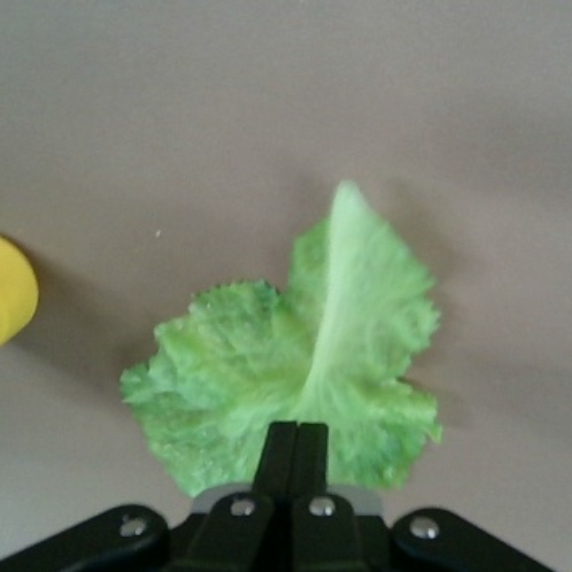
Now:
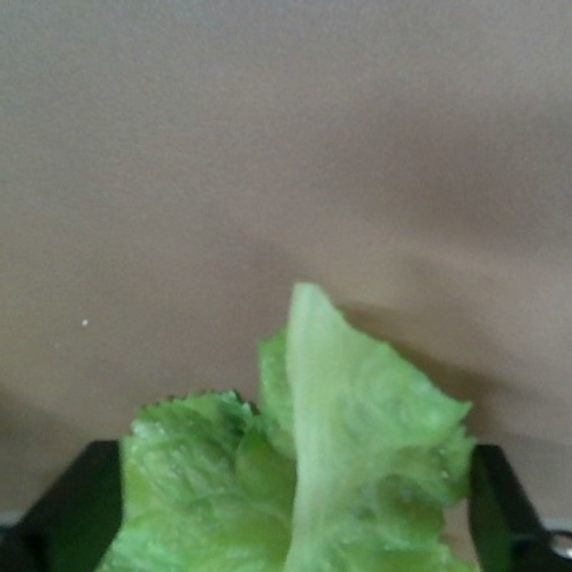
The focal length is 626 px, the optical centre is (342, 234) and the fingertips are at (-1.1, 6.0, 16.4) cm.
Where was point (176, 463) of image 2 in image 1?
[221, 332]
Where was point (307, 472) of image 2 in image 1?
[330, 310]
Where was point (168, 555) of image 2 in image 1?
[220, 389]
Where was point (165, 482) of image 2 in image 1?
[214, 344]
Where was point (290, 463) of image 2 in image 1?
[309, 320]
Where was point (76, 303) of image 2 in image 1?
[151, 219]
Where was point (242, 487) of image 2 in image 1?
[270, 344]
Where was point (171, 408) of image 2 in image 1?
[218, 293]
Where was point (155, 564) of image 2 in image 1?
[210, 398]
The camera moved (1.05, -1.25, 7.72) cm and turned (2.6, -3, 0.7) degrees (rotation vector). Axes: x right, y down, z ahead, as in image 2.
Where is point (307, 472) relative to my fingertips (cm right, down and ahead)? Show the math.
Same point in image 1: (330, 310)
Lens distortion: small
With the camera's turn undone = (330, 310) rotated by (-2.6, 3, -0.7) degrees = (364, 339)
Disparity in y = 339 − 472 = -133 px
Pixels from centre = 339 − 234 = 105 px
Depth = (focal length × move down − pixels from centre × move ahead) ÷ disparity = (626 × (-1.25) − 105 × 7.72) ÷ (-133) = (-782.5 − 810.6) ÷ (-133) = -1593.1 ÷ (-133) = 12.0 cm
Right of the camera = (x − centre x) × depth ÷ focal length = (307 − 342) × 12.0 ÷ 626 = -0.7 cm
Down from the camera = (y − centre y) × depth ÷ focal length = (472 − 234) × 12.0 ÷ 626 = 4.6 cm
From the fingertips = (right, down, depth) − fingertips = (-0.7, 4.6, 12.0) − (-1.1, 6.0, 16.4) = (0.4, -1.4, -4.4) cm
Would closing now pinch that exact spot? no
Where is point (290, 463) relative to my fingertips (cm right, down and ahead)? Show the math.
Same point in image 1: (309, 320)
Lens distortion: small
With the camera's turn undone = (309, 320) rotated by (-2.6, 3, -0.7) degrees = (343, 349)
Disparity in y = 349 − 463 = -114 px
Pixels from centre = 349 − 234 = 115 px
Depth = (focal length × move down − pixels from centre × move ahead) ÷ disparity = (626 × (-1.25) − 115 × 7.72) ÷ (-114) = (-782.5 − 887.8) ÷ (-114) = -1670.3 ÷ (-114) = 14.7 cm
Right of the camera = (x − centre x) × depth ÷ focal length = (290 − 342) × 14.7 ÷ 626 = -1.2 cm
Down from the camera = (y − centre y) × depth ÷ focal length = (463 − 234) × 14.7 ÷ 626 = 5.4 cm
From the fingertips = (right, down, depth) − fingertips = (-1.2, 5.4, 14.7) − (-1.1, 6.0, 16.4) = (-0.1, -0.6, -1.7) cm
Would closing now pinch that exact spot? yes
